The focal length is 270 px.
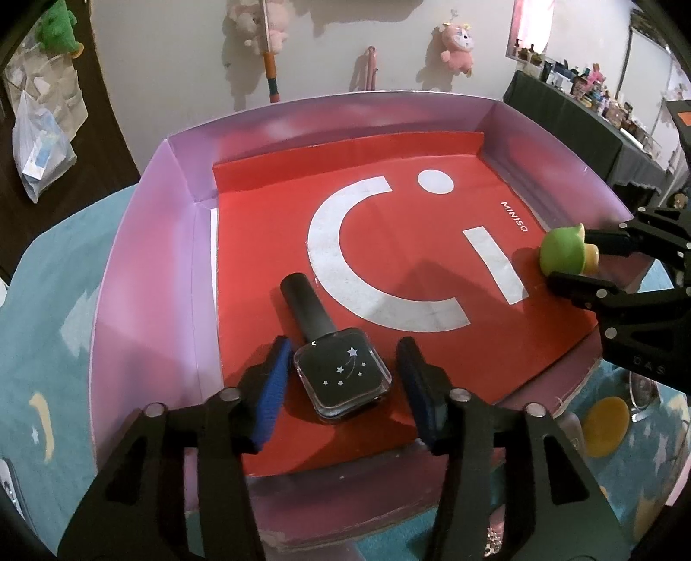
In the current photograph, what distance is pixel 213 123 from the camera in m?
0.15

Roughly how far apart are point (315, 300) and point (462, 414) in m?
0.09

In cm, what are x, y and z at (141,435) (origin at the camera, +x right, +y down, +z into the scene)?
(-5.8, 4.6, 4.9)

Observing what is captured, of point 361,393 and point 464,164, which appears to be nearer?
point 361,393

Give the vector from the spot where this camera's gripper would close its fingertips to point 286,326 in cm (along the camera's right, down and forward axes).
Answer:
(-3.0, -0.8, 0.6)

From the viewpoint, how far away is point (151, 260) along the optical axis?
0.11 metres

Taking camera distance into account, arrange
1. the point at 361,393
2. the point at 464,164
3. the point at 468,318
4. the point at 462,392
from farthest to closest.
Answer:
the point at 464,164 → the point at 468,318 → the point at 361,393 → the point at 462,392

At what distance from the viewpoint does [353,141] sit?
0.20 meters

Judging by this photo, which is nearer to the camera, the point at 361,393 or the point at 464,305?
the point at 361,393

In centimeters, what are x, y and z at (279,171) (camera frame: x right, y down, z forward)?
(-5.1, -8.3, 19.7)

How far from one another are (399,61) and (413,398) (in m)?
1.17

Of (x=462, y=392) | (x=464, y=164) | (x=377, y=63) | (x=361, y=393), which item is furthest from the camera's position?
(x=377, y=63)

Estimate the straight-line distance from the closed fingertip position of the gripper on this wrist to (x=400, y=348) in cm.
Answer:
3.5

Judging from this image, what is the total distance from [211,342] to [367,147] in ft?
0.61

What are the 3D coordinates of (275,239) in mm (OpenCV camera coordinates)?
(-45, -24, 171)

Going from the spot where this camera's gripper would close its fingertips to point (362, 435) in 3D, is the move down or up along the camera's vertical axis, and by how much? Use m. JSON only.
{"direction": "down", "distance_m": 0.036}

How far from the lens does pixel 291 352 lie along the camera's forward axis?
0.12 m

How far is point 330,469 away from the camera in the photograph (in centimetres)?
9.5

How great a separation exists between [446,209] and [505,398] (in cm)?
14.1

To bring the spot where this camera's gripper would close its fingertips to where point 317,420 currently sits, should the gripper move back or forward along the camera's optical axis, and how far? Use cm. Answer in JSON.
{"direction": "back", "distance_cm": 2.4}

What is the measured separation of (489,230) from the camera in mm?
179

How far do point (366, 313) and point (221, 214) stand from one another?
0.13 meters

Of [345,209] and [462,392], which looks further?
[345,209]

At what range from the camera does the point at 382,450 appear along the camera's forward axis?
0.10 m

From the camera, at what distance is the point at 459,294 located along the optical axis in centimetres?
14.8

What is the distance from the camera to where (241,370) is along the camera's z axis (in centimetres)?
12.1

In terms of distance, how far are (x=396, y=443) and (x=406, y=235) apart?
12.7cm
